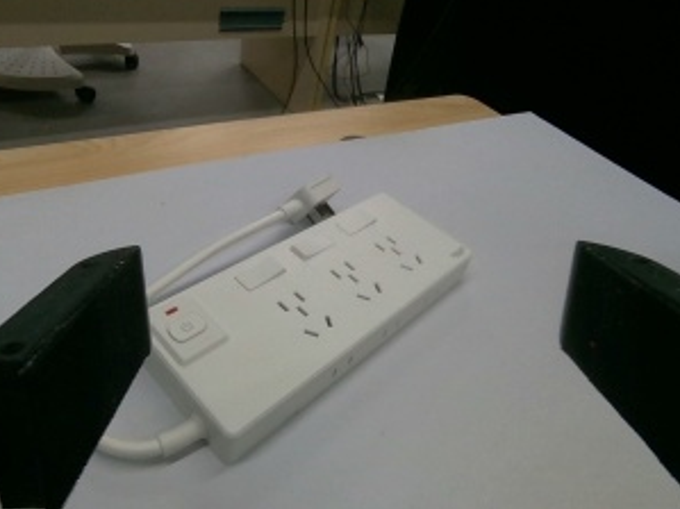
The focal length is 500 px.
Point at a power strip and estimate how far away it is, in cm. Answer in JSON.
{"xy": [321, 307], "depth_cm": 28.1}
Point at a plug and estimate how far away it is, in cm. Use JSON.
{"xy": [314, 201], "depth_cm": 34.9}
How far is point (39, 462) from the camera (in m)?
0.065
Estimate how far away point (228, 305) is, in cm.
27.0
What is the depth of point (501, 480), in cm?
24.6
